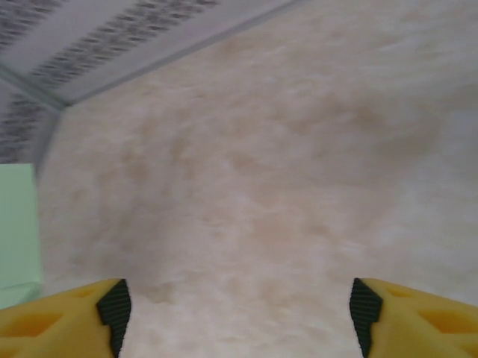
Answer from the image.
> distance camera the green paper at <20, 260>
Around 23.0 cm.
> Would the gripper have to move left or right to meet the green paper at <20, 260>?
It's left for the green paper at <20, 260>.
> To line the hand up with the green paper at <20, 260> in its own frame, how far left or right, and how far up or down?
Go 17.3 cm left and 8.4 cm down.
